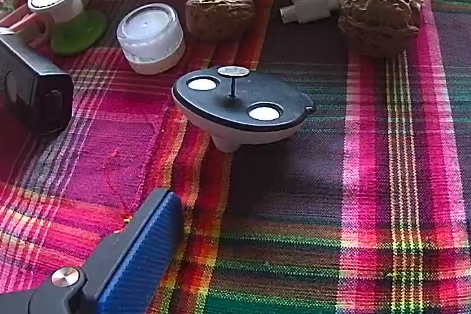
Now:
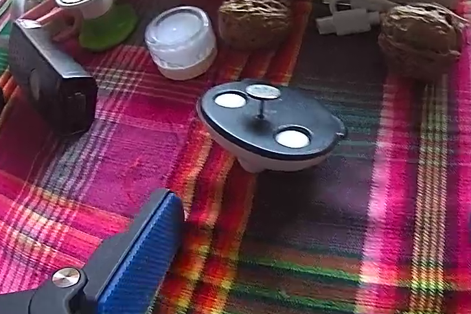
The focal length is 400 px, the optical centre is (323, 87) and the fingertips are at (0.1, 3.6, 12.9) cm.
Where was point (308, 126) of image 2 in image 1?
[278, 102]
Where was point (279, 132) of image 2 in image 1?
[251, 108]
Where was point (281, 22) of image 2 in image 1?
[245, 11]
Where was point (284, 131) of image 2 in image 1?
[256, 108]
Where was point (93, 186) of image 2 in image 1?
[73, 180]
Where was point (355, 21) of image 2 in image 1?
[315, 8]
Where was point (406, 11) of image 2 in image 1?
out of view
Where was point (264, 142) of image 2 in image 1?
[238, 117]
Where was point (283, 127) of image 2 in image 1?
[255, 104]
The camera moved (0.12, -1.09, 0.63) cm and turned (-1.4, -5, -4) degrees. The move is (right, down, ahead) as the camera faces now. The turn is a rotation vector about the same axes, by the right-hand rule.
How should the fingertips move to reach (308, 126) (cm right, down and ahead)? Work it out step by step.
In image 1: (278, 102)
Lens distortion: small
Corrected for the turn = (278, 102) rotated by (1.4, 5, 4) degrees = (312, 90)
Shift in y = 90 − 126 = -36 px
Pixels from centre = 90 − 87 = 3 px
Depth = (focal length × move down − pixels from centre × move ahead) ÷ shift = (400 × (-1.09) − 3 × 0.63) ÷ (-36) = (-436 − 1.89) ÷ (-36) = -437.89 ÷ (-36) = 12.2 cm
Right of the camera = (x − centre x) × depth ÷ focal length = (308 − 323) × 12.2 ÷ 400 = -0.5 cm
Down from the camera = (y − centre y) × depth ÷ focal length = (126 − 87) × 12.2 ÷ 400 = 1.2 cm
Offset = (right, down, depth) − fingertips = (-0.5, 1.2, 12.2) − (0.1, 3.6, 12.9) = (-0.6, -2.4, -0.7) cm
Between the fingers? no
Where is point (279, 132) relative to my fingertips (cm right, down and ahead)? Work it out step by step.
In image 1: (251, 108)
Lens distortion: small
Corrected for the turn = (251, 108) rotated by (1.4, 5, 4) degrees = (286, 94)
Shift in y = 94 − 132 = -38 px
Pixels from centre = 94 − 87 = 7 px
Depth = (focal length × move down − pixels from centre × move ahead) ÷ shift = (400 × (-1.09) − 7 × 0.63) ÷ (-38) = (-436 − 4.41) ÷ (-38) = -440.41 ÷ (-38) = 11.6 cm
Right of the camera = (x − centre x) × depth ÷ focal length = (279 − 323) × 11.6 ÷ 400 = -1.3 cm
Down from the camera = (y − centre y) × depth ÷ focal length = (132 − 87) × 11.6 ÷ 400 = 1.3 cm
Offset = (right, down, depth) − fingertips = (-1.3, 1.3, 11.6) − (0.1, 3.6, 12.9) = (-1.4, -2.3, -1.3) cm
Between the fingers? no
